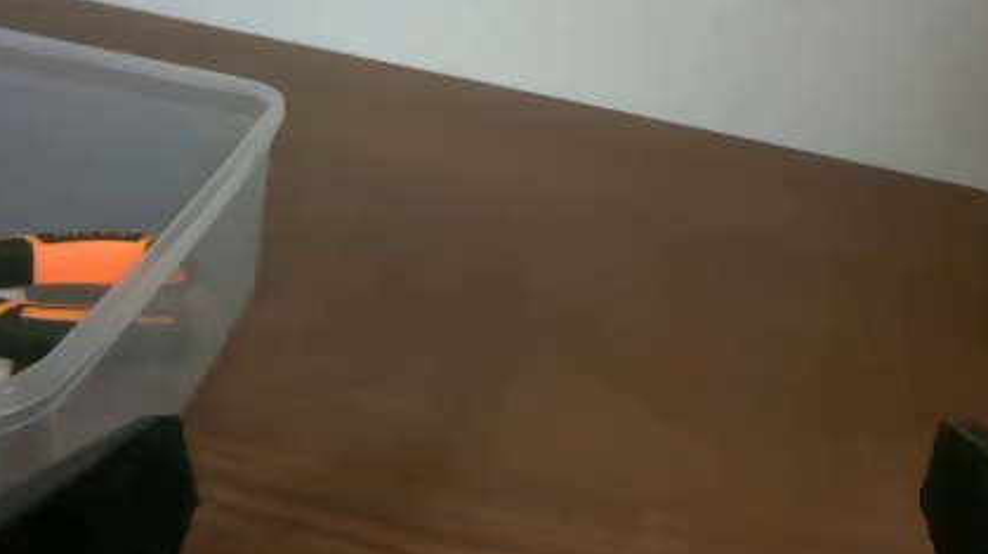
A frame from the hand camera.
Is the container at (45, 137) still farther away than 100 millimeters along the line the tool tip is pointing?
A) No
B) Yes
B
Horizontal alignment with the container requires moving which way, left or right?
A) left
B) right
A
